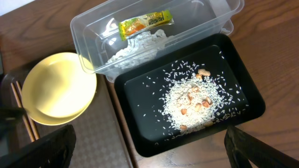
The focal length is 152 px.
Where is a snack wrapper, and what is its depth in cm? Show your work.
Location: (145, 23)
Opposite edges: (119, 32), (170, 14)
Size in pixels = √((170 − 119)² + (32 − 14)²) = 54 px
True size ≈ 13.2 cm
Distance from the camera = focal length × true size / size in pixels = 152 × 13.2 / 54 = 37.2 cm
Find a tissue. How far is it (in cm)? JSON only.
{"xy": [135, 44], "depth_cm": 37.1}
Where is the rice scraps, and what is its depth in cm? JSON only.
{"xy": [193, 102], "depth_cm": 34.3}
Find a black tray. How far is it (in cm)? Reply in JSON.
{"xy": [140, 121], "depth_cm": 35.9}
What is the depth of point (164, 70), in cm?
36.8
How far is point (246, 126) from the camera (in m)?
0.323
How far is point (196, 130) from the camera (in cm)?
33.4
